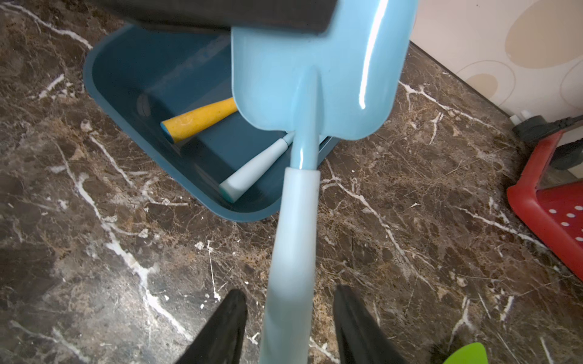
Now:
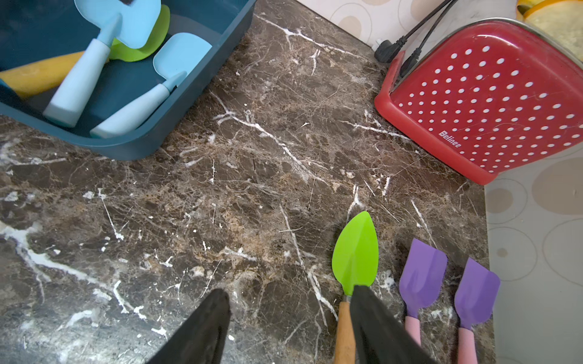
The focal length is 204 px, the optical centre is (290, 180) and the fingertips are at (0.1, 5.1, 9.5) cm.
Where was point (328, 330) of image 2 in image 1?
out of view
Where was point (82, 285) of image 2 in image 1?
[179, 339]
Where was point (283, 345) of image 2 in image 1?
out of view
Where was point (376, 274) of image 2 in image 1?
out of view
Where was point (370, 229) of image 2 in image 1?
out of view
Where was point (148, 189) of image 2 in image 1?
[248, 251]
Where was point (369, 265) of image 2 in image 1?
out of view
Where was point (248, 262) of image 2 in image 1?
[330, 363]
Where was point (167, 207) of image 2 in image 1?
[262, 276]
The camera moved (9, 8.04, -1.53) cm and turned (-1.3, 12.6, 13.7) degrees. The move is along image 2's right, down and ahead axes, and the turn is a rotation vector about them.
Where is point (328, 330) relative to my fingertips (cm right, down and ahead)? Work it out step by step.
In image 1: out of view, so can't triangulate
Depth by eye ≈ 26.0 cm
Right of the camera ≈ 4.8 cm
Down from the camera ≈ 17.8 cm
Offset = (right, down, depth) - fingertips = (4.8, 17.8, 26.0) - (0.1, 5.1, 9.5) = (4.7, 12.7, 16.5) cm
Between the fingers? no
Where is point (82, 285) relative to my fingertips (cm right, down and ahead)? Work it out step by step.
In image 1: (179, 339)
Lens distortion: small
Without the rotation = (179, 339) rotated by (1.3, -12.6, -13.7) degrees = (164, 382)
Parallax in y = 382 - 285 = 97 px
Pixels from centre = 382 - 180 = 202 px
Depth = (focal length * move down - pixels from centre * move ahead) / parallax = (204 * 8.04 - 202 * (-1.53)) / 97 = (1640.16 - (-309.06)) / 97 = 1949.22 / 97 = 20.1 cm
Right of the camera ≈ -20.6 cm
Down from the camera ≈ 9.6 cm
Offset = (right, down, depth) - fingertips = (-20.6, 9.6, 20.1) - (0.1, 5.1, 9.5) = (-20.7, 4.5, 10.6) cm
Between the fingers? no
